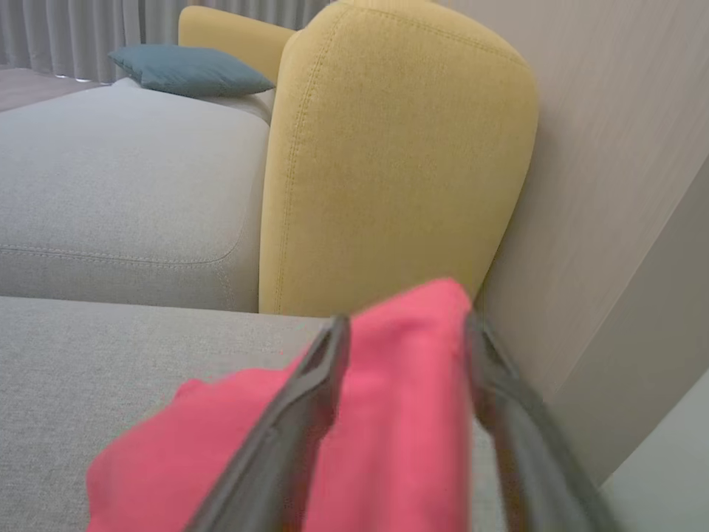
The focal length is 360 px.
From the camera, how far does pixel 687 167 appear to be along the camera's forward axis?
0.899 feet

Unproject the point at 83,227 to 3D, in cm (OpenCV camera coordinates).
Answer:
(-33.2, -4.6, 48.9)

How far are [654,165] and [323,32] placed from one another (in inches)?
13.35

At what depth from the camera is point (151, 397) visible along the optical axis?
0.251 meters

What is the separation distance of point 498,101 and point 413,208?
0.477ft

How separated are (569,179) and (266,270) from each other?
39.4cm

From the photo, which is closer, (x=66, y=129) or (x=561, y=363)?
(x=561, y=363)

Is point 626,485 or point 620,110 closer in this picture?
point 620,110

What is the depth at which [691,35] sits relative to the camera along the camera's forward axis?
11.03 inches

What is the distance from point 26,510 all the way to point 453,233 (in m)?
0.422

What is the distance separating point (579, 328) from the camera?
1.184ft

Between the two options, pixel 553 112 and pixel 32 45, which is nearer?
pixel 553 112

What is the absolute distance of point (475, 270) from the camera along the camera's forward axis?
488mm

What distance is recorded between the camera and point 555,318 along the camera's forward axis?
39.5 centimetres

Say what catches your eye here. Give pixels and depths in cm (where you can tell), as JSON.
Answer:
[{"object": "red garment", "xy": [401, 414]}, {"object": "beige wall", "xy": [629, 185], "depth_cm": 32.5}]

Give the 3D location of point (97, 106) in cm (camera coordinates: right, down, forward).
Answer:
(-60.9, -37.8, 95.9)

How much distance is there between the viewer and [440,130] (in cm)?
38.9

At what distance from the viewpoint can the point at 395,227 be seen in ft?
1.421
